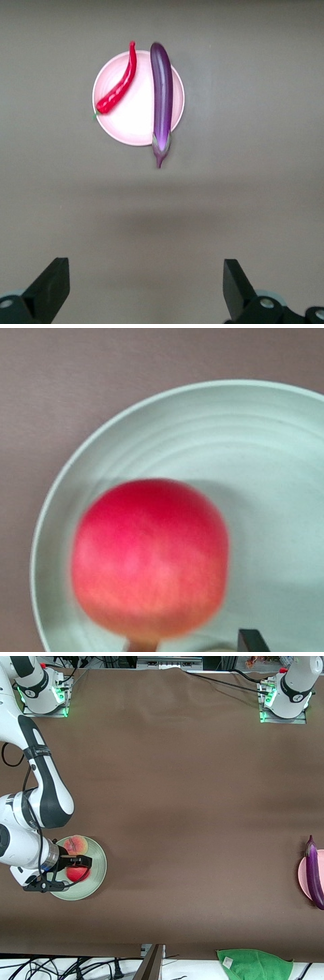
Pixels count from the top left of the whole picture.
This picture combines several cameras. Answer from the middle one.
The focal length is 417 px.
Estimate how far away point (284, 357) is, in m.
0.226
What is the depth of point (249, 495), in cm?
23.6
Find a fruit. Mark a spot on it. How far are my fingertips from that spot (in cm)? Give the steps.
Where the fingertips would meet: at (119, 636), depth ≈ 16.4 cm
Fruit: at (149, 558), depth ≈ 17.8 cm
Forward = object depth - fingertip depth = 17.8 - 16.4 = 1.4 cm
Right of the fingertips ≈ 1.2 cm
Down from the fingertips ≈ -2.9 cm
Distance = √(forward² + right² + down²) = √(1.4² + 1.2² + (-2.9)²) = 3.4 cm
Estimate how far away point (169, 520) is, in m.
0.183
